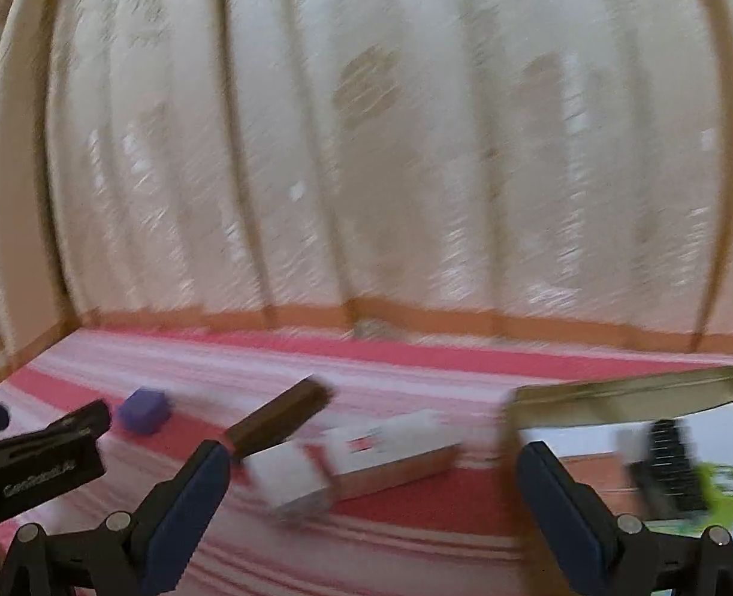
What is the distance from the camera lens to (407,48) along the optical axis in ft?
0.892

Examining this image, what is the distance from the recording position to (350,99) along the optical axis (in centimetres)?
33.5

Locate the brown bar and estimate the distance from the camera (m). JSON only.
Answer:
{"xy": [281, 416], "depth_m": 0.240}

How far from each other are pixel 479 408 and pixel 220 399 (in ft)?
0.714

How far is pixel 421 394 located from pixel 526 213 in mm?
196

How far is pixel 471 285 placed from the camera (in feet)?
1.149

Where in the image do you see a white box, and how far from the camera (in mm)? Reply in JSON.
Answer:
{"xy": [293, 476], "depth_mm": 186}

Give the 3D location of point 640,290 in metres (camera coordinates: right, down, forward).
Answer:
(0.296, -0.017, 0.320)

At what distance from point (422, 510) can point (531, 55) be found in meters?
0.374

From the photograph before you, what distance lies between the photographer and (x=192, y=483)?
0.077 meters

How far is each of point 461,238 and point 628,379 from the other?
192 mm

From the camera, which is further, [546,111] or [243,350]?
[243,350]

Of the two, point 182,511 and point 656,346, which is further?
point 656,346

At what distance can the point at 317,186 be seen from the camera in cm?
34.7

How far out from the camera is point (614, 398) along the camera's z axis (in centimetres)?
21.0

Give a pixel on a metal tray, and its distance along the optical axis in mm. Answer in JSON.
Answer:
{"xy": [638, 392], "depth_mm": 209}

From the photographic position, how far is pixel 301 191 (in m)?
0.336

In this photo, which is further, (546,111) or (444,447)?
(546,111)

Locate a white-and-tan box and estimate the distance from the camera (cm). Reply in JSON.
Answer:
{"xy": [398, 455], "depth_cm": 19.3}

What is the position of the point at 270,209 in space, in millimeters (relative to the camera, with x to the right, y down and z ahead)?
(-93, -87, 345)

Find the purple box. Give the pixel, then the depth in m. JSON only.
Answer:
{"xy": [146, 410], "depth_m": 0.248}

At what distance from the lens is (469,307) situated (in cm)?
36.0
